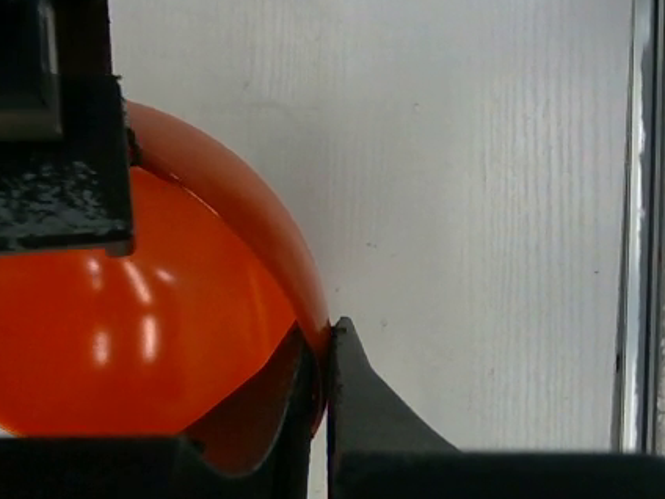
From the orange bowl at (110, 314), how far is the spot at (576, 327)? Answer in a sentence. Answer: Going straight from the orange bowl at (110, 314) to the spot at (576, 327) covers 20.7 cm.
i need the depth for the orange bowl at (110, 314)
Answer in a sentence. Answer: The orange bowl at (110, 314) sits 18.1 cm from the camera.
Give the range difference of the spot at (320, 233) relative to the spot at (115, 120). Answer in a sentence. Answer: Behind the spot at (115, 120), at a greater camera distance, sits the spot at (320, 233), by 22.1 cm.
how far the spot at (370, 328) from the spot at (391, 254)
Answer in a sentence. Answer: The direct distance between the spot at (370, 328) and the spot at (391, 254) works out to 3.7 cm.
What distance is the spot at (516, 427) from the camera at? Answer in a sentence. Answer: From the viewpoint of this photo, the spot at (516, 427) is 29.1 cm away.
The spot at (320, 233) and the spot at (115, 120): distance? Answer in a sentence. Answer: distance from the spot at (320, 233) to the spot at (115, 120) is roughly 22.3 cm
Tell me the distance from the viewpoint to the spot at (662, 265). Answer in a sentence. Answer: Measured from the camera, the spot at (662, 265) is 27.1 cm away.
